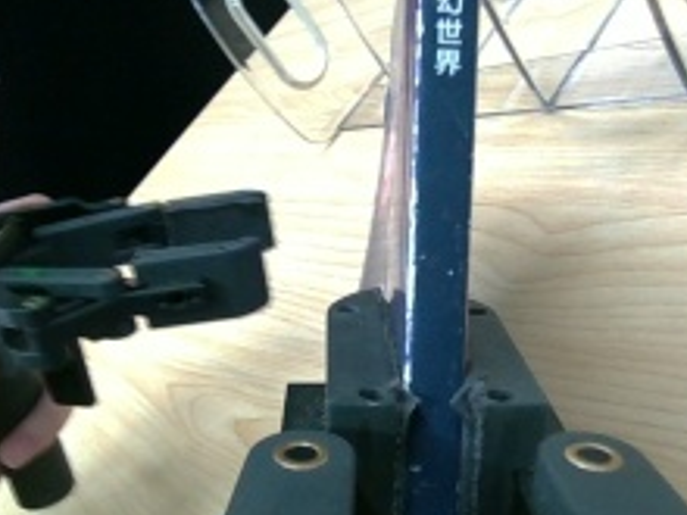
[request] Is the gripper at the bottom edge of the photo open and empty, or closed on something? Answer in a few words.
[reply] closed on something
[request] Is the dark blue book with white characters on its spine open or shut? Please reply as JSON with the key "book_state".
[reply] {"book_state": "shut"}
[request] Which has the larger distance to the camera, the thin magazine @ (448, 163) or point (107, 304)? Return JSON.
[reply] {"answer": "point (107, 304)"}
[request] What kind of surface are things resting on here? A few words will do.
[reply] a pale wood-grain tabletop
